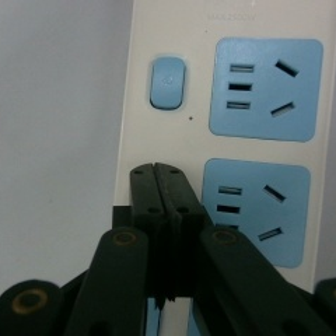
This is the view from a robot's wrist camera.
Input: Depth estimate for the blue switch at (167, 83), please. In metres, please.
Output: The camera is 0.108 m from the blue switch at (167, 83).
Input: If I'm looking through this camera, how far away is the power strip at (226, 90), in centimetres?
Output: Maybe 10.5 cm.
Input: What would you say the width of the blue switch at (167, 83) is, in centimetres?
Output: Around 1.1 cm, I'd say.
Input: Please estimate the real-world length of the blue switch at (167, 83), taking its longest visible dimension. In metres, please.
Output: close to 0.019 m
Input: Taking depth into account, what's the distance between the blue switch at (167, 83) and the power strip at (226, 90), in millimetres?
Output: Approximately 20 mm.
